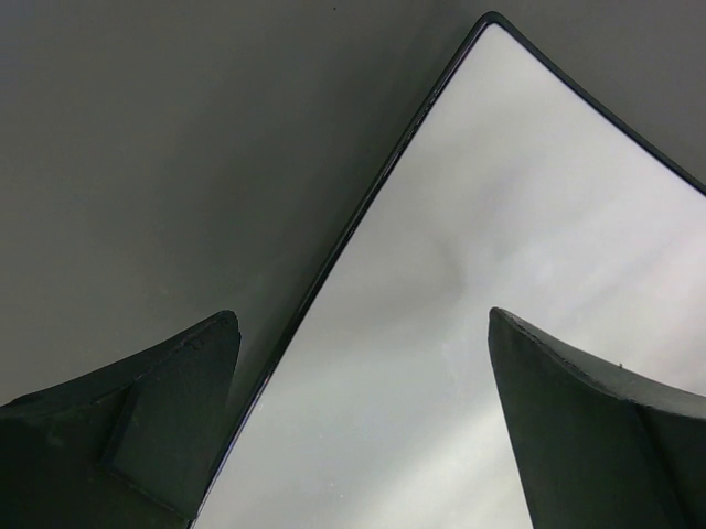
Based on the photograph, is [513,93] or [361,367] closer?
[513,93]

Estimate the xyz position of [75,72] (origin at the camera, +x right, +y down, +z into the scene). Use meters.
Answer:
(-0.096, -0.066, 0.144)

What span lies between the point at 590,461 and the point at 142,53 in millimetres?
174

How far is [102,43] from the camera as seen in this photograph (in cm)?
14.4

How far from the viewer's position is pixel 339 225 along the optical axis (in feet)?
0.54

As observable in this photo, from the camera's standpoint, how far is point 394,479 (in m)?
0.18

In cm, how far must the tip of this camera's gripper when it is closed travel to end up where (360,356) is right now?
2.1

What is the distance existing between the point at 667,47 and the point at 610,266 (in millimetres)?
89

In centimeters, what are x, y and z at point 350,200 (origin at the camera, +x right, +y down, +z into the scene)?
(-0.3, -2.5, 16.4)

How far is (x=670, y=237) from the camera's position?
0.17 m

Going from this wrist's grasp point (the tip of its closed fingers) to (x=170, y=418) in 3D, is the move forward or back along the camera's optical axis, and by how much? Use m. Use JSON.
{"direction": "back", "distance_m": 0.052}

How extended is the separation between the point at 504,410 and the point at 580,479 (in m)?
0.05

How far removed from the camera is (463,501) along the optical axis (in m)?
0.18

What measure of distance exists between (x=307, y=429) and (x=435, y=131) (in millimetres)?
119

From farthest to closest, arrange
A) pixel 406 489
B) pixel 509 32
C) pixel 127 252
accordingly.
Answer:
pixel 406 489 → pixel 127 252 → pixel 509 32

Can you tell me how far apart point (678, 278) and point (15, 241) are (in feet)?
0.84

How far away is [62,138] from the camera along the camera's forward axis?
0.485 ft

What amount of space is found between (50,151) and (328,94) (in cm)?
9.9

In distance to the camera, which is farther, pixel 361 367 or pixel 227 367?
pixel 361 367

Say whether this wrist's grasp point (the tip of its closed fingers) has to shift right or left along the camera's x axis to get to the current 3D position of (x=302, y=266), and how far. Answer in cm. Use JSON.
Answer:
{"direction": "left", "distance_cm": 2.3}

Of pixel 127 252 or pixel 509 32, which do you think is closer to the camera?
pixel 509 32

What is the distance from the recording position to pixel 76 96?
0.479 ft

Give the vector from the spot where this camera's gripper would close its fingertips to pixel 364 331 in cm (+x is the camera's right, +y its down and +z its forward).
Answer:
(0.1, 0.5, 1.2)

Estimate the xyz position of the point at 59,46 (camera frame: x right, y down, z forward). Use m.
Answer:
(-0.100, -0.073, 0.142)

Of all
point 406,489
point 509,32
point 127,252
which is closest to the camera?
point 509,32

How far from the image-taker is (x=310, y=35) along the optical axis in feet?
0.50

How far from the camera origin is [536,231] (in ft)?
0.54
